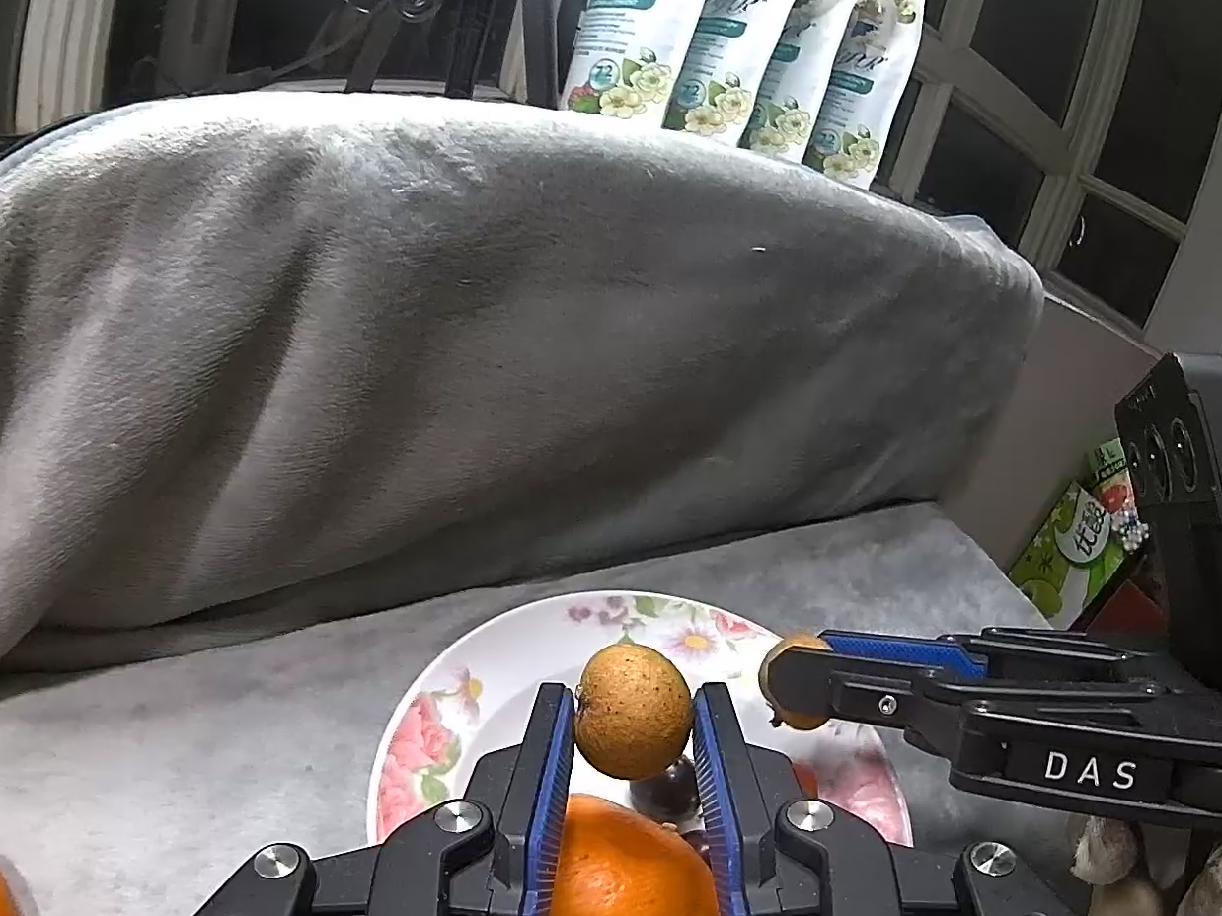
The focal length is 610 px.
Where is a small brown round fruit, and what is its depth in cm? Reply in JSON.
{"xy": [632, 710], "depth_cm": 12.1}
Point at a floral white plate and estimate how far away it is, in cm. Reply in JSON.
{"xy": [429, 739], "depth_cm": 18.1}
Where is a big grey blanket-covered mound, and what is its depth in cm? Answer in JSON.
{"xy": [348, 335], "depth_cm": 15.8}
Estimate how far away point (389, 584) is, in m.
0.241
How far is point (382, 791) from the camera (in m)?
0.159
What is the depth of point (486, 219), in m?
0.161
